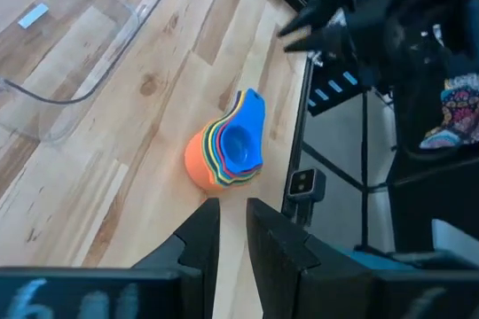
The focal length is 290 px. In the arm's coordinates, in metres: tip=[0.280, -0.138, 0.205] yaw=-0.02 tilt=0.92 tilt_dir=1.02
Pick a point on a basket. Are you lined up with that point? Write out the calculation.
Basket: at (41, 53)
Spot straight below the gripper: (98, 256)
Offset right in the image ≈ -0.091 m
Offset up in the image ≈ 0.202 m
Image right, in the arm's axes = (cos(yaw), sin(yaw)) = (cos(-0.02), sin(-0.02)) = (1.000, -0.020)
Image up, in the arm's axes = (-sin(yaw), cos(yaw)) = (0.020, 1.000)
Move = offset right × image right + offset up × image up = -0.091 × (1.000, -0.020) + 0.202 × (0.020, 1.000) = (-0.087, 0.204) m
New position = tip + move = (0.280, -0.138) + (-0.087, 0.204) = (0.193, 0.066) m
Distance to move = √((-0.087)² + 0.204²) = 0.222 m
Lined up (within 0.02 m)? 0.222 ≥ 0.02, so no
